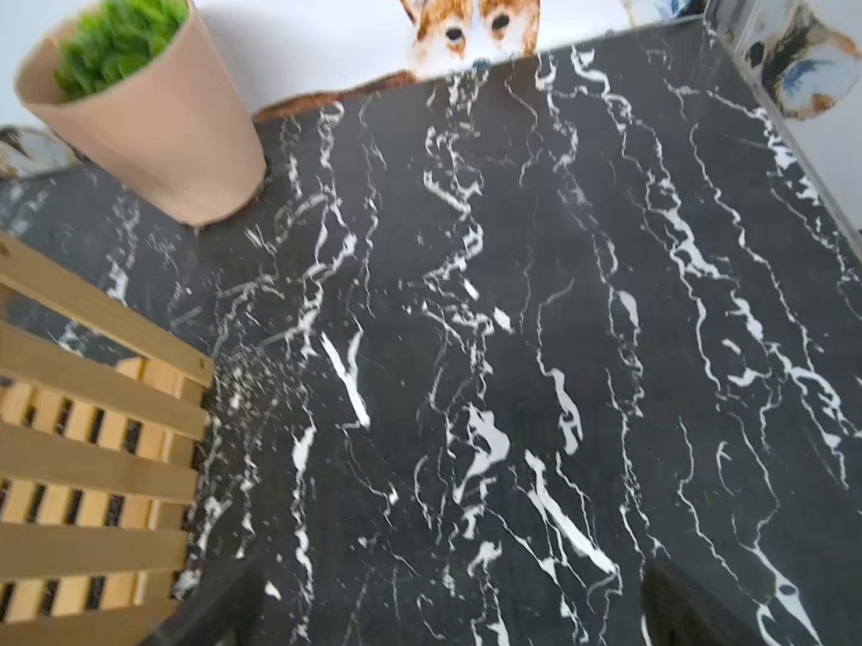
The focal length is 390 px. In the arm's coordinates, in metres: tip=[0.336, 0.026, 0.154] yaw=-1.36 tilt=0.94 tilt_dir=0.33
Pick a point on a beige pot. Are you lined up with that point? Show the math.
Beige pot: pixel (164, 129)
Where the gripper would land if lowered vertically: (495, 572)
Offset right in the image ≈ -0.222 m
Offset up in the image ≈ 0.261 m
Image right, in the arm's axes = (cos(yaw), sin(yaw)) = (cos(-1.36), sin(-1.36)) = (0.209, -0.978)
Image up, in the arm's axes = (-sin(yaw), cos(yaw)) = (0.978, 0.209)
Move = offset right × image right + offset up × image up = -0.222 × (0.209, -0.978) + 0.261 × (0.978, 0.209) = (0.209, 0.272) m
Goal = tip + move = (0.336, 0.026) + (0.209, 0.272) = (0.545, 0.298) m
Length of the move = √(0.209² + 0.272²) = 0.343 m
Lined up (within 0.02 m)? 0.343 ≥ 0.02, so no
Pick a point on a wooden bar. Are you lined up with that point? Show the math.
Wooden bar: pixel (20, 362)
Where the gripper would land if lowered vertically: (495, 572)
Offset right in the image ≈ -0.208 m
Offset up in the image ≈ 0.077 m
Image right, in the arm's axes = (cos(yaw), sin(yaw)) = (cos(-1.36), sin(-1.36)) = (0.209, -0.978)
Image up, in the arm's axes = (-sin(yaw), cos(yaw)) = (0.978, 0.209)
Move = offset right × image right + offset up × image up = -0.208 × (0.209, -0.978) + 0.077 × (0.978, 0.209) = (0.032, 0.220) m
Goal = tip + move = (0.336, 0.026) + (0.032, 0.220) = (0.368, 0.246) m
Length of the move = √(0.032² + 0.220²) = 0.222 m
Lined up (within 0.02 m)? 0.222 ≥ 0.02, so no
